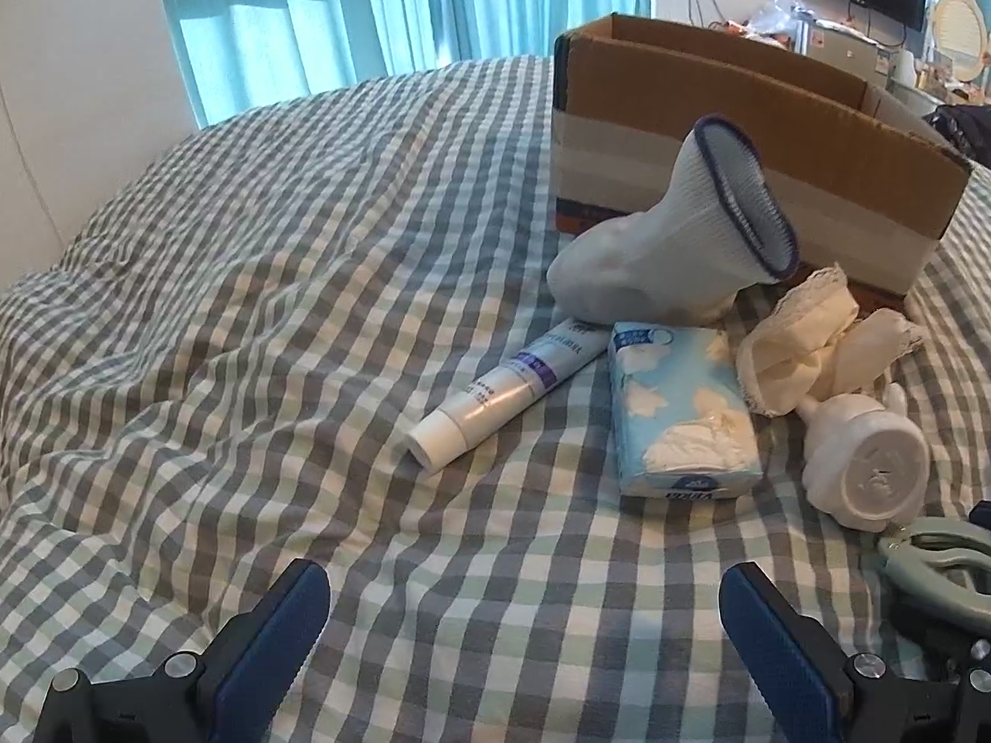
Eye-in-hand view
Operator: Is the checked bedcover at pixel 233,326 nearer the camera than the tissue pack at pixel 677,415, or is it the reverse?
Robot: The tissue pack, it seems.
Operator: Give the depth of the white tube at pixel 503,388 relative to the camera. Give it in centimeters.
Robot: Roughly 19.2 cm from the viewpoint.
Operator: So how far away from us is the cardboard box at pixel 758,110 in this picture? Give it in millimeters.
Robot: Looks like 156 mm.
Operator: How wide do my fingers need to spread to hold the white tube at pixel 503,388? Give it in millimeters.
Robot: Around 22 mm across.
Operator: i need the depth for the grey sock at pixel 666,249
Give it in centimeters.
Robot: Close to 16.9 cm.
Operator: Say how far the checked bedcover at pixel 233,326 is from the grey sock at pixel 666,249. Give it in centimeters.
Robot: About 23.2 cm.
